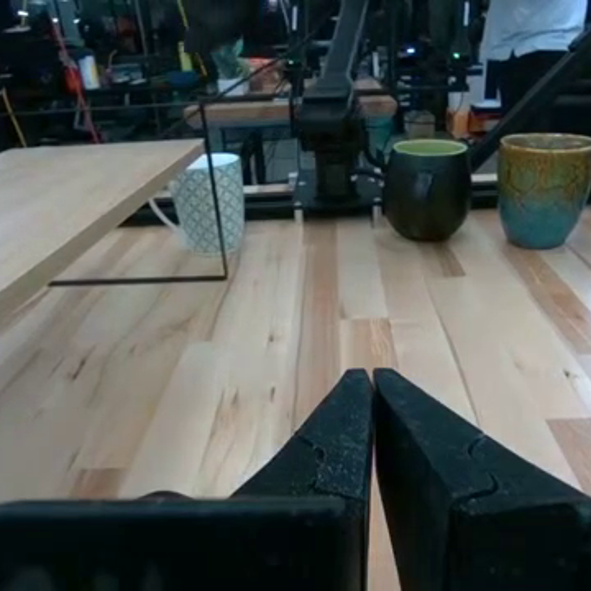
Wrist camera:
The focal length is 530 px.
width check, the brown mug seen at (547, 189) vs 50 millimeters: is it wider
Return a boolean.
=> True
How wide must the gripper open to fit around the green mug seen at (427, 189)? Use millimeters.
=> The true width of the green mug seen at (427, 189) is 104 millimeters.
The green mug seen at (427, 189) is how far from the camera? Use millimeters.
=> From where the picture was taken, the green mug seen at (427, 189) is about 620 millimeters away.
